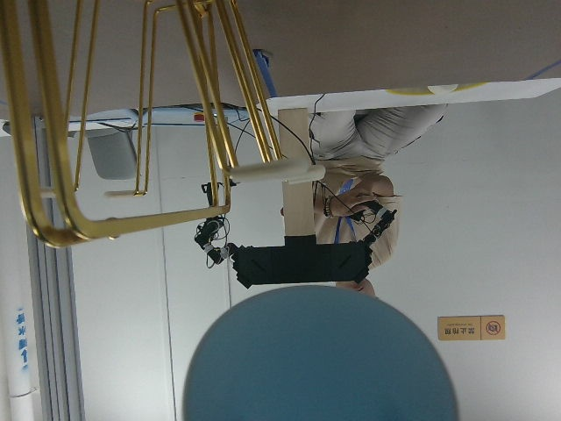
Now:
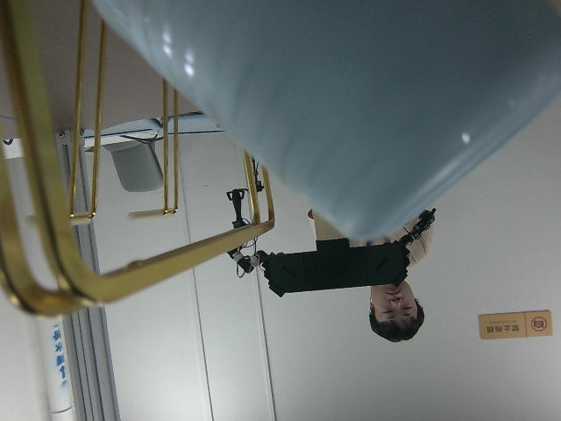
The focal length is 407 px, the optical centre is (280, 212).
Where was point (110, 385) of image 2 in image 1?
[76, 360]
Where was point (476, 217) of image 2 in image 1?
[440, 224]
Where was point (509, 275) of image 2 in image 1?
[468, 281]
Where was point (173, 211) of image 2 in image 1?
[144, 193]
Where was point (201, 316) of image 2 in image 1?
[169, 306]
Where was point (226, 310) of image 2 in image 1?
[195, 302]
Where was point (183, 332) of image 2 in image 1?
[150, 322]
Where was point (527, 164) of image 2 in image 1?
[491, 176]
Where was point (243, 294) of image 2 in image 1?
[212, 287]
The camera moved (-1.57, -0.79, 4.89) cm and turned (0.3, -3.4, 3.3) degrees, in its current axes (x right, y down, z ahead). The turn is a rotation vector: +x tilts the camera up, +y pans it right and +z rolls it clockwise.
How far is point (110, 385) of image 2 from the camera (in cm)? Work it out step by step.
In image 1: (76, 360)
Lens distortion: small
Without the rotation = (76, 360) rotated by (-0.3, 3.4, -3.3) degrees = (114, 369)
Shift in y = 369 − 385 = -16 px
Pixels from centre = 369 − 212 = 157 px
Depth = (focal length × move down − pixels from centre × move ahead) ÷ shift = (407 × (-0.79) − 157 × 4.89) ÷ (-16) = (-321.53 − 767.73) ÷ (-16) = -1089.26 ÷ (-16) = 68.1 cm
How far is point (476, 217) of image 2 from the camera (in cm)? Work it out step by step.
In image 1: (440, 224)
Lens distortion: small
Without the rotation = (440, 224) rotated by (-0.3, 3.4, -3.3) degrees = (469, 216)
Shift in x = 469 − 476 = -7 px, too small to triangulate
Estimated depth ≈ 237.4 cm
